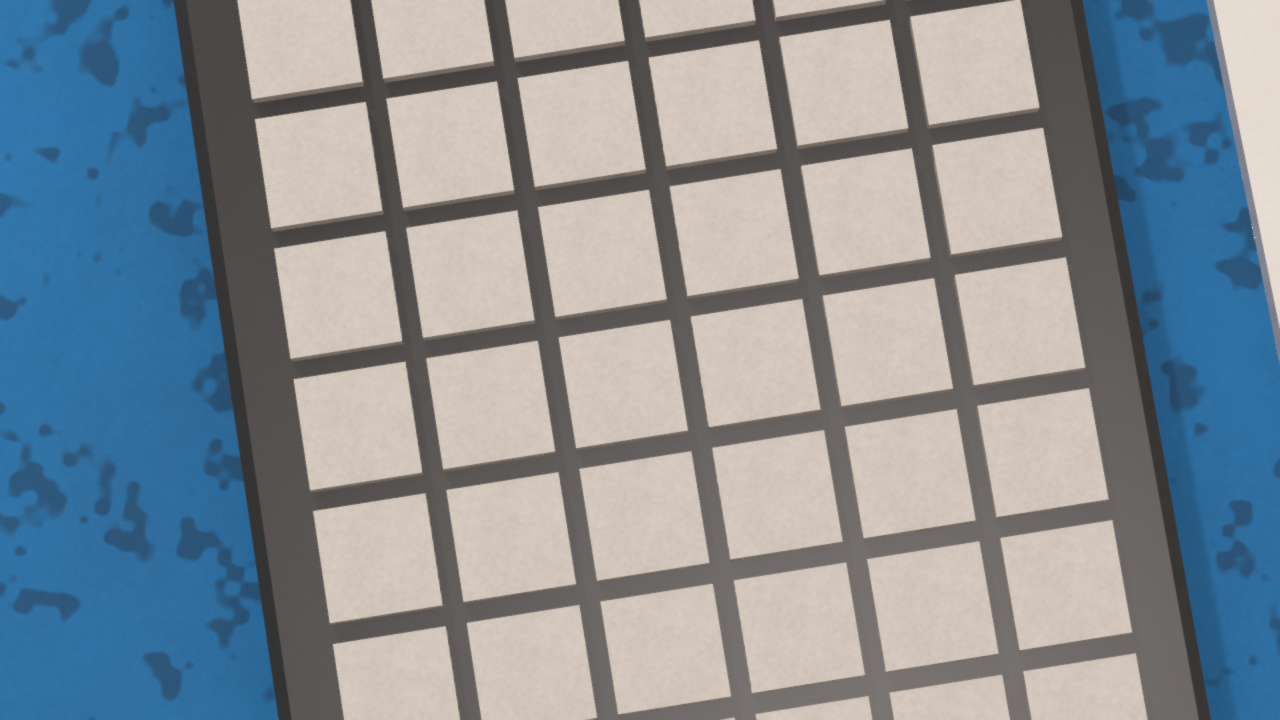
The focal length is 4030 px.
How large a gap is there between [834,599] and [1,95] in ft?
0.47

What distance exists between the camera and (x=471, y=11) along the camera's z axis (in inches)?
22.79

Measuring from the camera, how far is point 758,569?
1.872 ft

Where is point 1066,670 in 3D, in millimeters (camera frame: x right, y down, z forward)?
(60, 44, 565)

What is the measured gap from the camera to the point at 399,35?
0.58m

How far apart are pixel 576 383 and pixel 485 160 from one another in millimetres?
35

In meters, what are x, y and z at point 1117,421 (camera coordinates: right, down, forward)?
(0.068, 0.009, 0.573)

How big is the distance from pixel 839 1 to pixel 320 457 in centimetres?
9.9

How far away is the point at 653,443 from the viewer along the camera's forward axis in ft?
1.88

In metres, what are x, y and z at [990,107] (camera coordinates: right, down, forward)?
(0.050, -0.036, 0.577)

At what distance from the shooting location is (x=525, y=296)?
1.880 ft

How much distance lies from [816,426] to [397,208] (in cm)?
6.8

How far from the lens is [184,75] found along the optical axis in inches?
22.95

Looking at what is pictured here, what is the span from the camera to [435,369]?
0.57m

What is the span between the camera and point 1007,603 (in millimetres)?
570

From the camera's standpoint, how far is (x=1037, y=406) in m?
0.57

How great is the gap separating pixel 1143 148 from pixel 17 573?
176 millimetres
